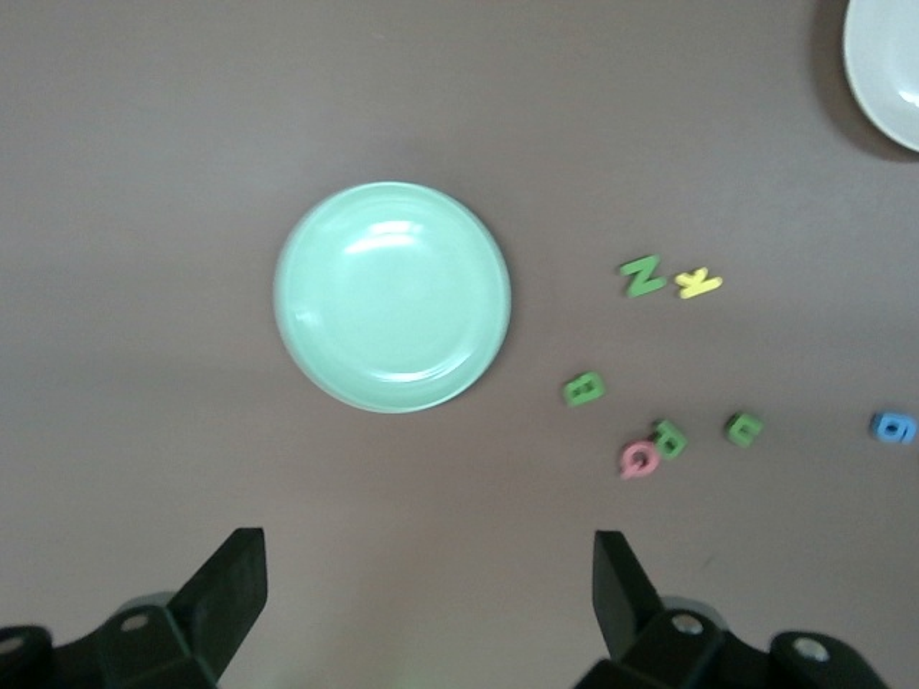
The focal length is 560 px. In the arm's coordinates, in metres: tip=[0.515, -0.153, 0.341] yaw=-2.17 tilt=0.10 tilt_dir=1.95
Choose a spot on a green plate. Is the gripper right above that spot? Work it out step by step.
Green plate: pixel (394, 286)
Spot straight below the gripper: (473, 356)
Offset right in the image: about -0.070 m
Offset up in the image: about 0.062 m
Image right, in the arm's axes = (cos(yaw), sin(yaw)) = (cos(-2.17), sin(-2.17)) = (-0.564, -0.826)
Image up, in the arm's axes = (-sin(yaw), cos(yaw)) = (0.826, -0.564)
Move = offset right * image right + offset up * image up = -0.070 * (-0.564, -0.826) + 0.062 * (0.826, -0.564) = (0.091, 0.023) m
New position = tip + move = (0.515, -0.153) + (0.091, 0.023) = (0.606, -0.130) m
Distance to move = sqrt(0.091^2 + 0.023^2) = 0.094 m
Lined up (within 0.02 m)? 0.094 >= 0.02, so no
